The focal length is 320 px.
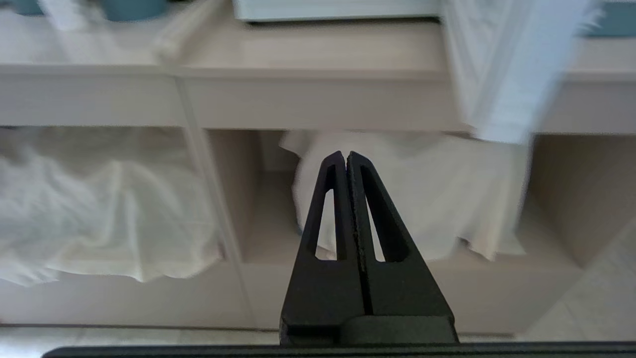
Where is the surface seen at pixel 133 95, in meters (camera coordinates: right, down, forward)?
(-0.274, -0.122, 0.474)

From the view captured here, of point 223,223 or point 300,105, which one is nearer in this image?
point 300,105

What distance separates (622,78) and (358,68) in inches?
14.05

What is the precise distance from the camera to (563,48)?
22.3cm

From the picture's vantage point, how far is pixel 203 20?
1.687 ft

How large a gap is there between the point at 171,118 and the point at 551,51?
0.48 m

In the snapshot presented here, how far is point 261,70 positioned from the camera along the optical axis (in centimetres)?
43.6

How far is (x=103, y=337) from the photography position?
101.0 cm

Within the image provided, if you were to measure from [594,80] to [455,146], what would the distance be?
0.24m

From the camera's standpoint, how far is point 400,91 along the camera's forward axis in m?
0.45

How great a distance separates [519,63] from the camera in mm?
235

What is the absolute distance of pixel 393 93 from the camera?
45.6 centimetres

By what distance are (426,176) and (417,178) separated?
19 millimetres

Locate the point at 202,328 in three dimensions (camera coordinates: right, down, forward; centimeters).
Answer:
(-37.7, 48.2, 103.0)

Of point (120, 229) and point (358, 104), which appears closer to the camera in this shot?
point (358, 104)

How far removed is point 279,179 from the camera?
96.0 cm

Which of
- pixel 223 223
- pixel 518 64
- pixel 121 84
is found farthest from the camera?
pixel 223 223

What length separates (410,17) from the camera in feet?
1.90

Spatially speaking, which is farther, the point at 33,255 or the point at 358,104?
the point at 33,255

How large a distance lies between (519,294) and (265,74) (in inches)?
33.90

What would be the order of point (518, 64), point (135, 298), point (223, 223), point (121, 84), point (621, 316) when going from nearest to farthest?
point (518, 64)
point (121, 84)
point (223, 223)
point (135, 298)
point (621, 316)

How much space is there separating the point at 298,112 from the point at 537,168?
31.24 inches

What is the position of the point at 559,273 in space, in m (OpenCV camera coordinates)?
(0.587, 0.233, 0.783)
